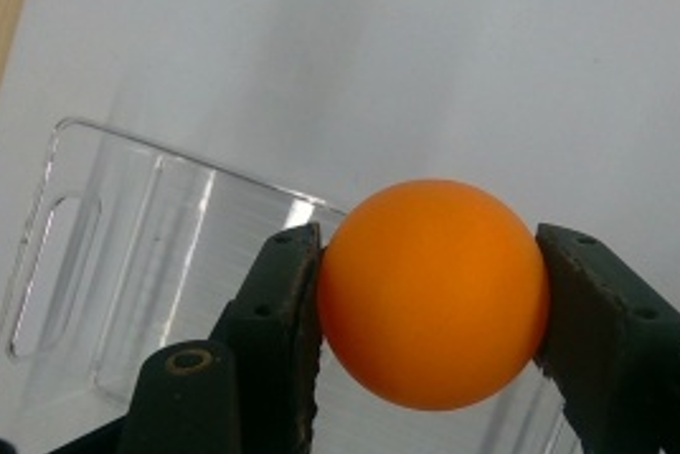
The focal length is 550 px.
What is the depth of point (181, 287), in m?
0.321
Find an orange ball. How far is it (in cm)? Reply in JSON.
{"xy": [430, 280], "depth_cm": 7.7}
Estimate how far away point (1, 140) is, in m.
0.351
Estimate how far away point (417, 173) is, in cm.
29.0
